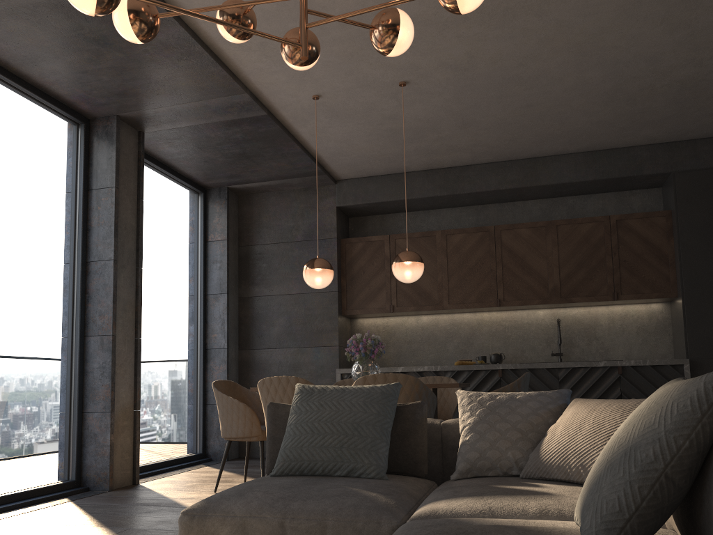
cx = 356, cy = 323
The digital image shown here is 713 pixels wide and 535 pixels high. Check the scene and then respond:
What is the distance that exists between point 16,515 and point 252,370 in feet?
10.8

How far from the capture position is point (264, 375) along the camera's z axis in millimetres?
6873

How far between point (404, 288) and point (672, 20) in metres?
3.49

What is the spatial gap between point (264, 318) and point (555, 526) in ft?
18.1

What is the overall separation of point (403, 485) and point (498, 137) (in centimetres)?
424

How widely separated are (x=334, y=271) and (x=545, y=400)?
14.1 ft

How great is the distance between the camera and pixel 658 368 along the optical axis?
5725 mm

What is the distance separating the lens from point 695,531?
4.45 feet

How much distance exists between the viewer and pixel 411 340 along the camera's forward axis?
6954mm

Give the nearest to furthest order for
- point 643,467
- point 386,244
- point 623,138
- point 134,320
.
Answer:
point 643,467
point 134,320
point 623,138
point 386,244

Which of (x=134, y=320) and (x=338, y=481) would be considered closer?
(x=338, y=481)

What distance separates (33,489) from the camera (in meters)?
4.33

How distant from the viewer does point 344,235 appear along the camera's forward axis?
7.08 metres

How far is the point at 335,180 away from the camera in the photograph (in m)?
6.86

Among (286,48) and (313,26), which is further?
(286,48)

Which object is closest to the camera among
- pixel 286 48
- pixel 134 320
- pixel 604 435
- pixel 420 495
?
pixel 604 435

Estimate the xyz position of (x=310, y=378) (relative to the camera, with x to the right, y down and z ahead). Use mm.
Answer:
(-499, 598, 6721)

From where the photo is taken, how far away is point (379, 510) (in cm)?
209

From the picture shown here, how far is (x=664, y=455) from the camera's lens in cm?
126

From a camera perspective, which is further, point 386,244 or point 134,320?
point 386,244

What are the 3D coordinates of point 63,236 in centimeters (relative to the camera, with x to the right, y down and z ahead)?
(-228, -68, 478)

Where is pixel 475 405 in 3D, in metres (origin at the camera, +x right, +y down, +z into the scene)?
(0.53, 0.36, 2.74)

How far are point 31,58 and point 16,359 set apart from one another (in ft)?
6.72
